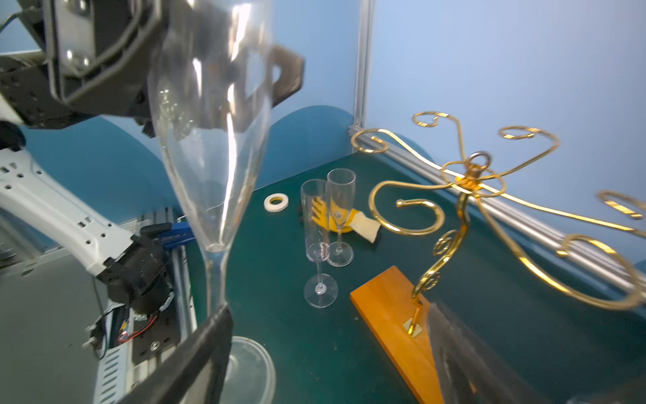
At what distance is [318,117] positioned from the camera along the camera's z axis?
32.68 inches

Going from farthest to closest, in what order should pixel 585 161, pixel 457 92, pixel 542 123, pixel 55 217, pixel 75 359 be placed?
1. pixel 457 92
2. pixel 542 123
3. pixel 585 161
4. pixel 75 359
5. pixel 55 217

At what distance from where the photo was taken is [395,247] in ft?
1.88

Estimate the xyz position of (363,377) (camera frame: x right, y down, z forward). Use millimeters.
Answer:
(65, 285, 366)

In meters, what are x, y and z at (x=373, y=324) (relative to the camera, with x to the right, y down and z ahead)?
(0.092, 0.230, 0.412)

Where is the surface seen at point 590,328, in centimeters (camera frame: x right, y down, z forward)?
(49.2, 24.3, 41.9)

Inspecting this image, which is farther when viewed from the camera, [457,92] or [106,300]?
[457,92]

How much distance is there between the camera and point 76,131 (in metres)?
0.52

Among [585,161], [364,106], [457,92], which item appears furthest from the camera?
[364,106]

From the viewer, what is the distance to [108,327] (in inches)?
16.68

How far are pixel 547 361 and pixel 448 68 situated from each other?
2.000ft

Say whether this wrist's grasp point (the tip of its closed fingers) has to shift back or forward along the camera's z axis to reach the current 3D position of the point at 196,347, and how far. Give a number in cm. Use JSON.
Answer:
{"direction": "back", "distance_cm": 2.4}

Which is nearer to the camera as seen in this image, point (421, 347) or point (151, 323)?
point (421, 347)

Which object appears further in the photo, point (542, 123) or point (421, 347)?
point (542, 123)

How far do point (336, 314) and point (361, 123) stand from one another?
2.285 ft

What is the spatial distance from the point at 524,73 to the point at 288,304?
0.66 metres

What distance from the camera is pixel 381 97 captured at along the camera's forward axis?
82.2 cm

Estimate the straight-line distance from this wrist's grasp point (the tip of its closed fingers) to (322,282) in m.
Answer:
0.42

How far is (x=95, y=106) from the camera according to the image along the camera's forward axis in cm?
12.2

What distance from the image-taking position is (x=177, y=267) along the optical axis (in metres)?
0.53

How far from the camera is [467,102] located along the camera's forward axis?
584 mm

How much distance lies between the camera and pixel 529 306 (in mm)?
452

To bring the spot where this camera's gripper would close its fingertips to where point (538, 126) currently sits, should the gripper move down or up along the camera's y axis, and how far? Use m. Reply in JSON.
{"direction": "up", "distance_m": 0.173}

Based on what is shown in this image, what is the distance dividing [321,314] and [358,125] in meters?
0.70

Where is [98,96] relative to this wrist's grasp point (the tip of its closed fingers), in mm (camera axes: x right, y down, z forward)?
(-118, -95, 22)

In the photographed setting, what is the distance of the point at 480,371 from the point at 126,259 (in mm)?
521

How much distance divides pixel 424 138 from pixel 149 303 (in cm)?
79.5
